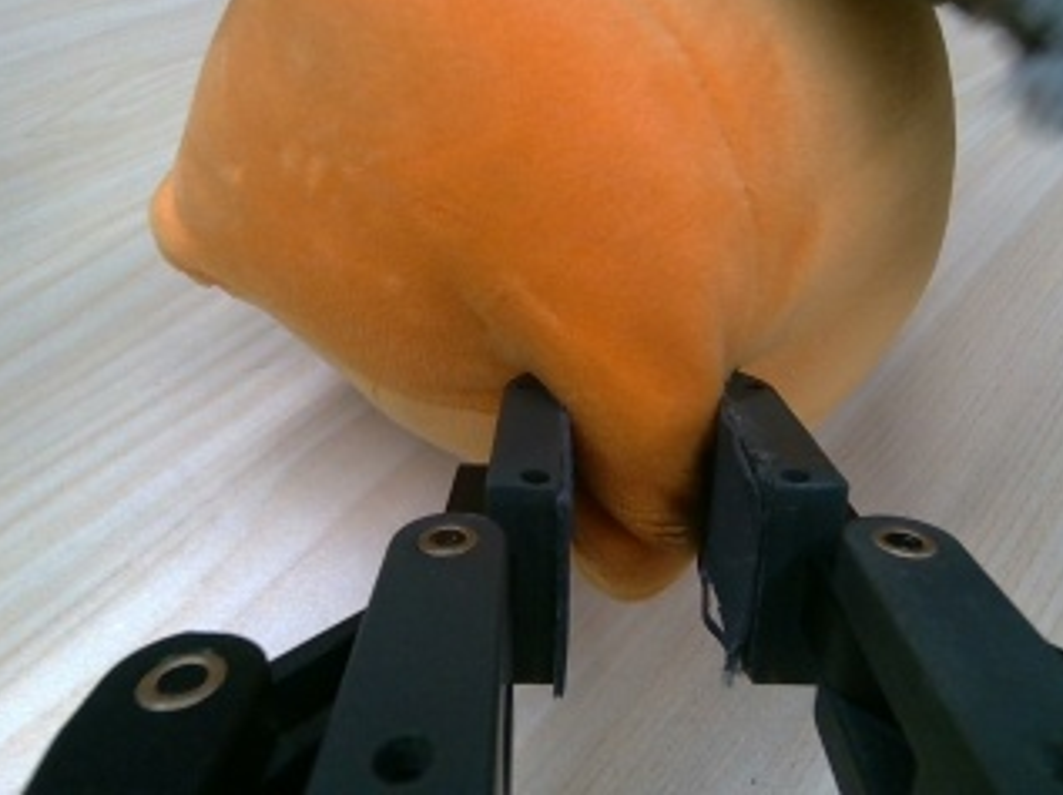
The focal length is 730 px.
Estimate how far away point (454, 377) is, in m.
0.095
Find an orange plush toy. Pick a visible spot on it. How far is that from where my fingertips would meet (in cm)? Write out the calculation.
Where the fingertips would meet: pixel (632, 441), depth ≈ 11.4 cm
Orange plush toy: pixel (598, 189), depth ≈ 7.7 cm
Forward = object depth − fingertip depth = 7.7 − 11.4 = -3.7 cm
Right of the fingertips ≈ -0.7 cm
Down from the fingertips ≈ -2.9 cm
Distance = √(forward² + right² + down²) = √((-3.7)² + (-0.7)² + (-2.9)²) = 4.8 cm
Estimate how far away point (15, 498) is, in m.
0.149
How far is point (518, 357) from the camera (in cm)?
9.0
